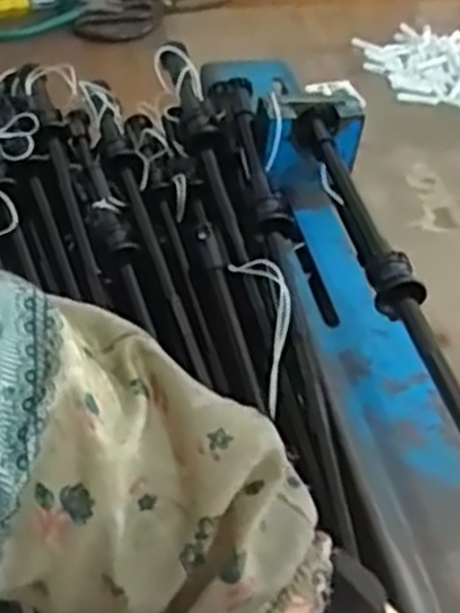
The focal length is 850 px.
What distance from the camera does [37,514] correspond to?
25.3 cm

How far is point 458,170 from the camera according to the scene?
778mm

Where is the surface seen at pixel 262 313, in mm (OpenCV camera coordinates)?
(19, 3, 511)

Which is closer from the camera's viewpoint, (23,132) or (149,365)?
(149,365)

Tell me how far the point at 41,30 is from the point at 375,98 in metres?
0.370

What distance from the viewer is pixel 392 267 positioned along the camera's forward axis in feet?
1.561

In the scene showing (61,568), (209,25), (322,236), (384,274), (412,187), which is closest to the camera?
(61,568)

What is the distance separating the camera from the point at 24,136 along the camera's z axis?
0.602 metres

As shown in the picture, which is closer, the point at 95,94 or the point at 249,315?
the point at 249,315

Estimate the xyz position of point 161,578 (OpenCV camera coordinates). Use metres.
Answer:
(-0.020, 0.079, 0.255)

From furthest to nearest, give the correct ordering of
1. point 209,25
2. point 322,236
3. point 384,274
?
point 209,25 → point 322,236 → point 384,274

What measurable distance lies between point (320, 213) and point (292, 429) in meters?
0.177

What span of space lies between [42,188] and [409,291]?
0.940ft

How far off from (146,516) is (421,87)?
2.343 feet

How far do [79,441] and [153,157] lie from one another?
0.378 m

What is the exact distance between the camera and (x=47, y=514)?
0.254 meters

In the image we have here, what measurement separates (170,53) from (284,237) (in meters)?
0.184

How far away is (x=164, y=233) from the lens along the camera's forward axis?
1.903 ft

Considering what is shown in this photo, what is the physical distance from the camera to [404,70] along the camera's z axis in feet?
2.914

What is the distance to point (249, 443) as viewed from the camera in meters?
0.261

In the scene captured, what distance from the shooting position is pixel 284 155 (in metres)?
0.598

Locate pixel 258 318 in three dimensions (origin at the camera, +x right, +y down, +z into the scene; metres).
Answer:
(0.017, 0.007, 0.511)
